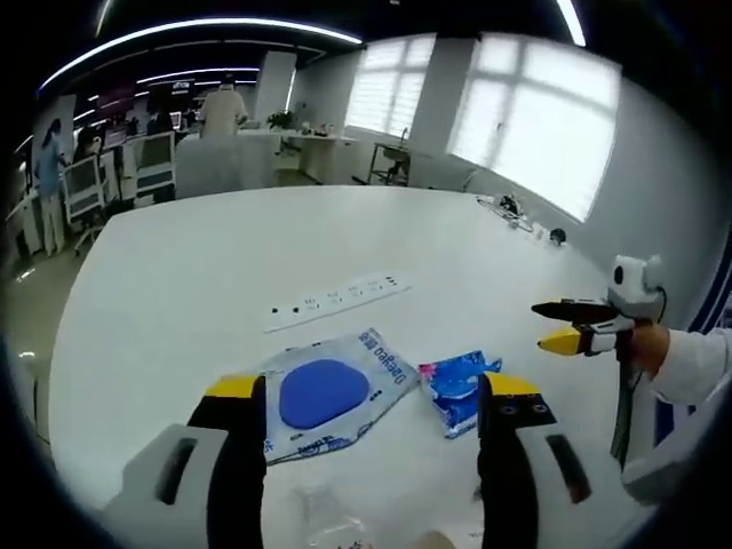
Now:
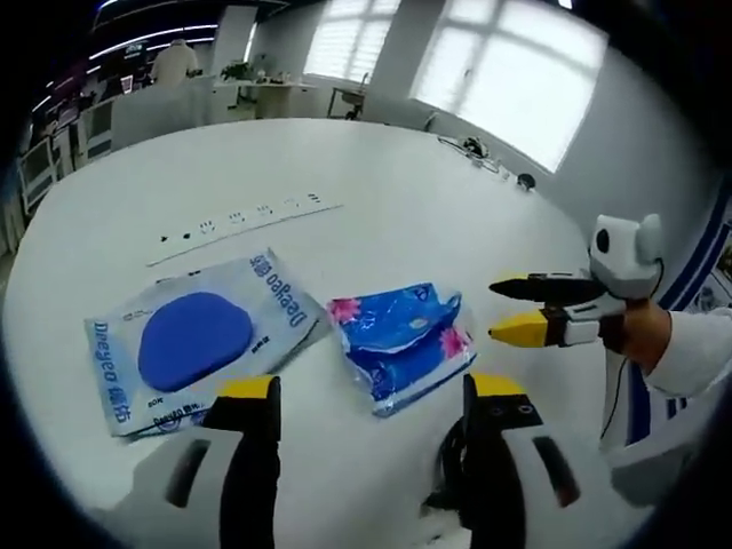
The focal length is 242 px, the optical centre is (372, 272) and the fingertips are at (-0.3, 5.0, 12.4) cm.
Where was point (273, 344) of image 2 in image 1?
[384, 395]
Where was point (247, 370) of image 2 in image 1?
[367, 412]
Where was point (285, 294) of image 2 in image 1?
[390, 362]
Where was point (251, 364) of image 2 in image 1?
[369, 408]
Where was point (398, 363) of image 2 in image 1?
[462, 405]
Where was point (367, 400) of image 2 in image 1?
[442, 429]
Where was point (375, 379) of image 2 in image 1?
[447, 415]
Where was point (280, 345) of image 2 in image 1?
[389, 396]
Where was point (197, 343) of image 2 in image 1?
[329, 396]
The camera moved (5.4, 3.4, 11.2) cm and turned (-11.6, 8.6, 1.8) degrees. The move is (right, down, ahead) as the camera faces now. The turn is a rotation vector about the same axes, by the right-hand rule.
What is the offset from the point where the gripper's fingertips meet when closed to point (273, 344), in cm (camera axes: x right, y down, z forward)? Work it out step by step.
In image 1: (384, 395)
Lens distortion: too large to triangulate
Depth ≈ 17.0 cm
Right of the camera ≈ -7.6 cm
Down from the camera ≈ 5.6 cm
Offset = (right, down, depth) - fingertips = (-7.6, 5.6, 17.0) - (-0.3, 5.0, 12.4) = (-7.3, 0.6, 4.6) cm
Between the fingers? no
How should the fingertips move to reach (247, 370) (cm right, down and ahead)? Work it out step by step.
In image 1: (367, 412)
Lens distortion: too large to triangulate
Depth ≈ 15.2 cm
Right of the camera ≈ -9.3 cm
Down from the camera ≈ 7.3 cm
Offset = (right, down, depth) - fingertips = (-9.3, 7.3, 15.2) - (-0.3, 5.0, 12.4) = (-9.0, 2.3, 2.8) cm
Between the fingers? no
